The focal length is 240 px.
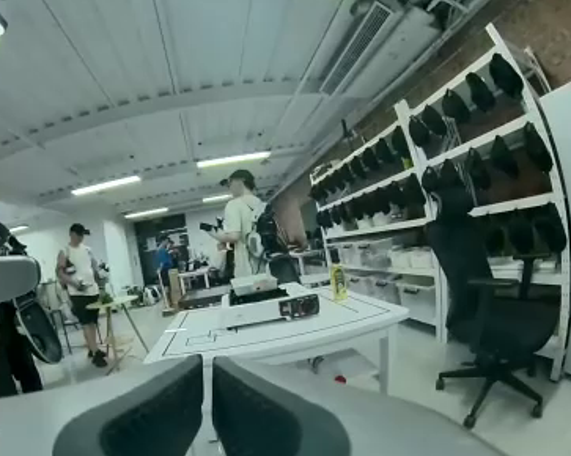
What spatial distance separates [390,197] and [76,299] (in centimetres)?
389.8

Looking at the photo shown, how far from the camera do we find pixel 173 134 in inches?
136.92

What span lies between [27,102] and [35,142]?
27.06 inches

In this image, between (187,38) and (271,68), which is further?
(271,68)

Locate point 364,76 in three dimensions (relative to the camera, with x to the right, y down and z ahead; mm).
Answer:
(1040, -1796, 2697)

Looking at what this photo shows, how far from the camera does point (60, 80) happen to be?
148.8 cm

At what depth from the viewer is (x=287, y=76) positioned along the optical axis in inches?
114.85

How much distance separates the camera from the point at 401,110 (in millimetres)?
2179

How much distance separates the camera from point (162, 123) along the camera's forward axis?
305.8 centimetres

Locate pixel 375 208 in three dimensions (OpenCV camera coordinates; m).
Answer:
(1.042, -0.226, 2.828)

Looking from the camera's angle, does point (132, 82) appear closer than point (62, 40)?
No

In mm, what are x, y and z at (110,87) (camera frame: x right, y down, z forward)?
(-1850, -1679, 1961)

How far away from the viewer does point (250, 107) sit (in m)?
3.46

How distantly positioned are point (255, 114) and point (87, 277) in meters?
3.55

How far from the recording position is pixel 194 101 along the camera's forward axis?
2596mm

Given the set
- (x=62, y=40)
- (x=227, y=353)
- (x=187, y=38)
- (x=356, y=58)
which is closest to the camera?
(x=227, y=353)

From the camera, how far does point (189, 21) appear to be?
1.63 m

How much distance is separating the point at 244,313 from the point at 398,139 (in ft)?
7.22

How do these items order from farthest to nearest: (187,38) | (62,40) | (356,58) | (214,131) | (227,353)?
(214,131) → (356,58) → (187,38) → (62,40) → (227,353)

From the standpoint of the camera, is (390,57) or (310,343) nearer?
(310,343)

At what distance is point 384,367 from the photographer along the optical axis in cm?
80.5

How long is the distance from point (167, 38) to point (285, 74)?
5.232 ft

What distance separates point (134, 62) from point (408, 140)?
109.57 inches
